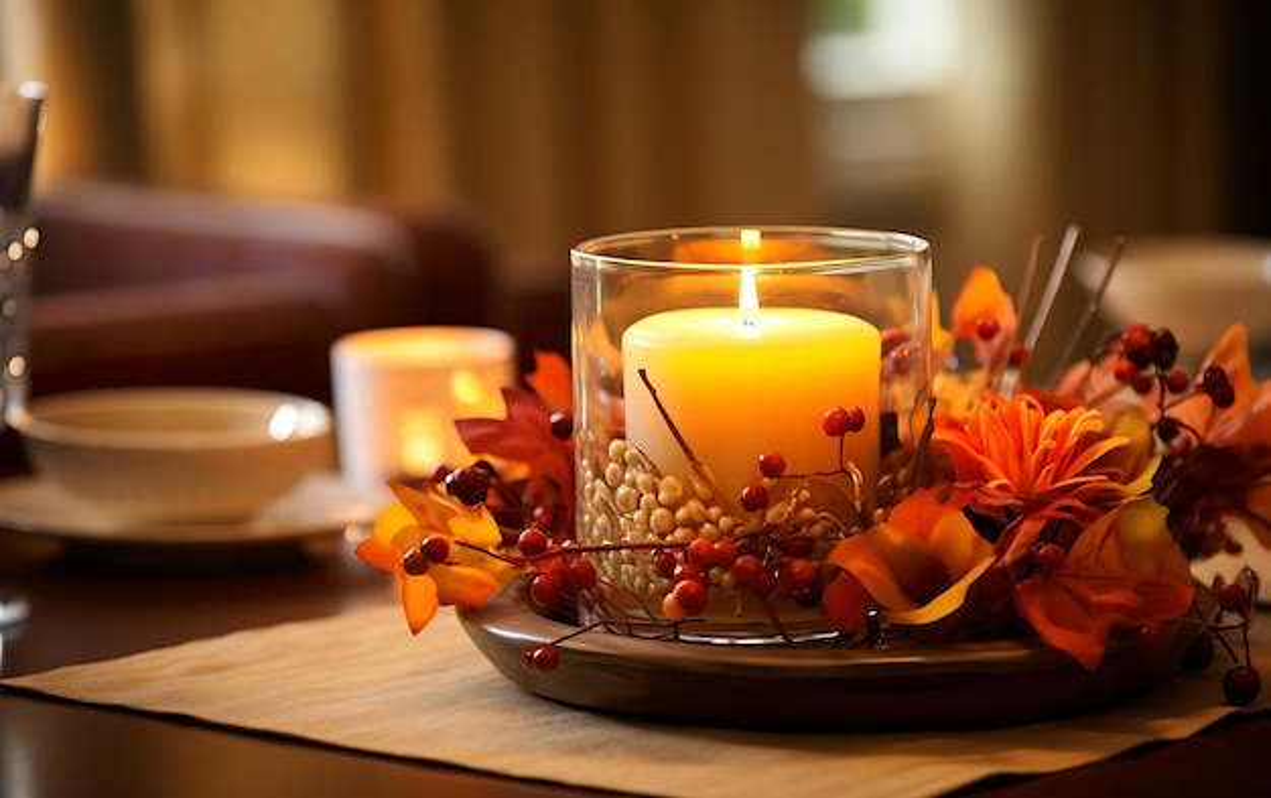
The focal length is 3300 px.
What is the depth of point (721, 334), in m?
1.044
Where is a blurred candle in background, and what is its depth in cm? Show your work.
Location: (413, 396)
Edges: (338, 443), (510, 338)
Apparent span = √((510 - 338)² + (443 - 338)²) = 202 px
Physical span ≈ 8.9 cm
Distance from the camera = focal length × physical span / apparent span = 3300 × 8.9 / 202 = 145.4 cm
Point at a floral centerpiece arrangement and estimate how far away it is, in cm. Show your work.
Location: (943, 518)
Edges: (358, 551), (1267, 486)
Apparent span = √((1267 - 358)² + (551 - 486)²) = 911 px
Physical span ≈ 28.7 cm
Distance from the camera = focal length × physical span / apparent span = 3300 × 28.7 / 911 = 104.0 cm
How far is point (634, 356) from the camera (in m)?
1.048
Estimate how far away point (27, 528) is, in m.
1.312
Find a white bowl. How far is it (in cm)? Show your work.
Location: (177, 449)
Edges: (23, 441), (331, 449)
Apparent span = √((331 - 23)² + (449 - 441)²) = 308 px
Physical span ≈ 12.4 cm
Distance from the camera = focal length × physical span / apparent span = 3300 × 12.4 / 308 = 132.9 cm
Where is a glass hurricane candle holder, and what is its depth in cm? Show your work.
Location: (740, 419)
Edges: (658, 634), (809, 228)
Apparent span = √((809 - 658)² + (634 - 228)²) = 433 px
Physical span ≈ 13.7 cm
Distance from the camera = focal length × physical span / apparent span = 3300 × 13.7 / 433 = 104.4 cm
